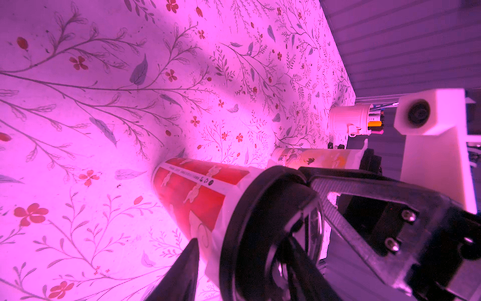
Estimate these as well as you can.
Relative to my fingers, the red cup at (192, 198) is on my left.
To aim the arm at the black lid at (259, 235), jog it 1 cm right and 2 cm up.
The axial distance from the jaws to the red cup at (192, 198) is 3 cm.
